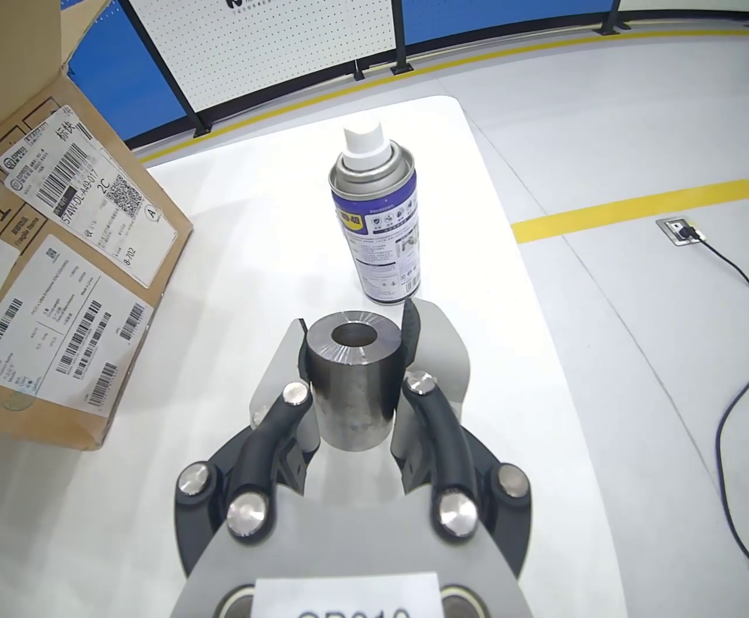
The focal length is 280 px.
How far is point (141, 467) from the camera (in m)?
0.182
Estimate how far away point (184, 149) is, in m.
1.913
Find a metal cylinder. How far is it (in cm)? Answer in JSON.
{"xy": [354, 359], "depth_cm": 9.4}
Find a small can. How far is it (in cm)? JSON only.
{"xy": [373, 177], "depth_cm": 12.9}
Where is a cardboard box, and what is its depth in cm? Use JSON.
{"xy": [92, 239], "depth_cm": 20.2}
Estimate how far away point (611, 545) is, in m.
0.119
